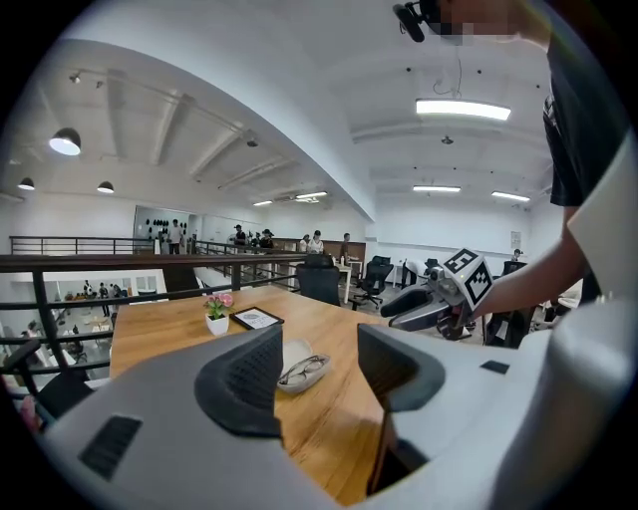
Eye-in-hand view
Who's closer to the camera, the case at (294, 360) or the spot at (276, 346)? The spot at (276, 346) is closest.
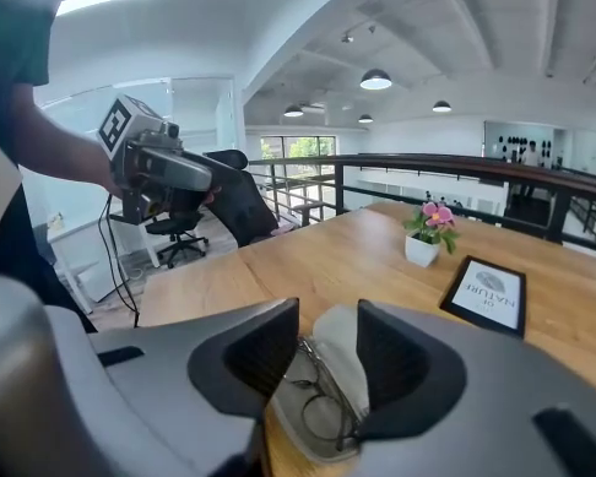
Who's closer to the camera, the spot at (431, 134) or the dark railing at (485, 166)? The dark railing at (485, 166) is closest.
